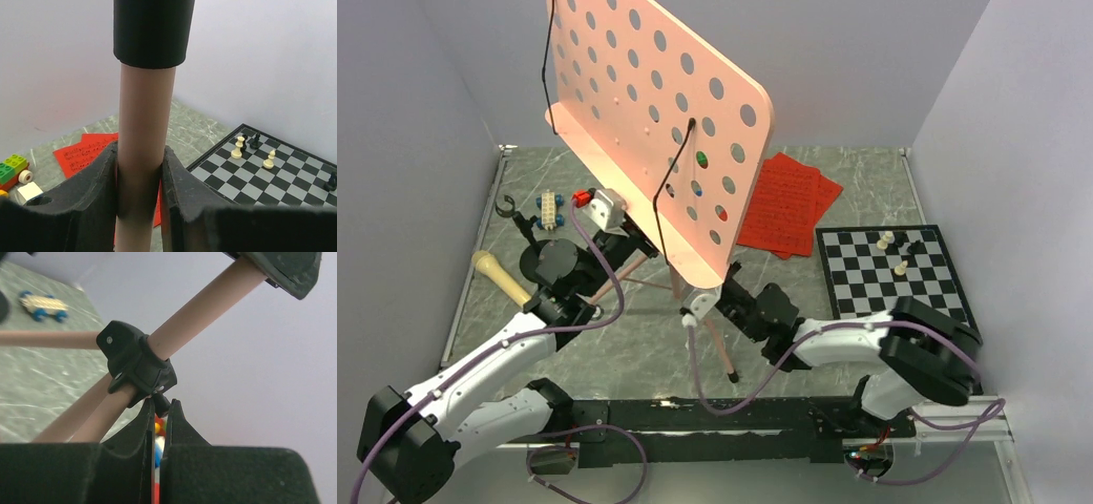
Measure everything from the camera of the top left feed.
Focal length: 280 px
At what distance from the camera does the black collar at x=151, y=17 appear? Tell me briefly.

0.083 meters.

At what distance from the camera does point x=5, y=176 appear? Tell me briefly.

0.518 meters.

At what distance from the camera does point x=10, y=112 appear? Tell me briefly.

0.582 meters.

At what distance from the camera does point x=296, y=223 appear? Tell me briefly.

0.034 meters.

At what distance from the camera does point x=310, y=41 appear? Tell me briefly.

0.663 meters.

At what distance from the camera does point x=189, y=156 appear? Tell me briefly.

0.707 meters.

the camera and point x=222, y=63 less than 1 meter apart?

yes

